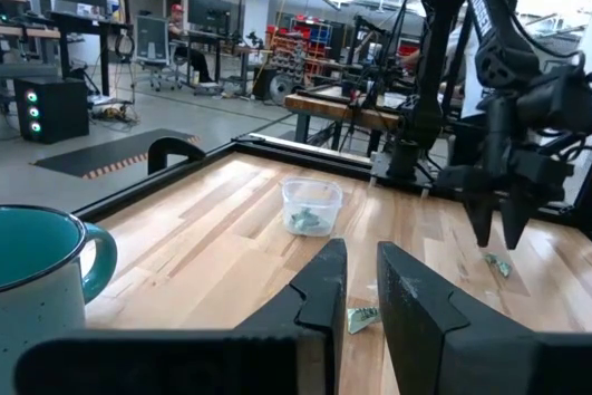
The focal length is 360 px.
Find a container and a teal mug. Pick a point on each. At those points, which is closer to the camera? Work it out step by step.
Container: pixel (309, 223), depth ≈ 49.5 cm
Teal mug: pixel (34, 290), depth ≈ 21.0 cm
Compare the depths: 21.0 < 49.5
Answer: teal mug
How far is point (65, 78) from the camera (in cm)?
305.3
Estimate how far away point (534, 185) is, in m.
0.489
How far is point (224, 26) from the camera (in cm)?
473.2
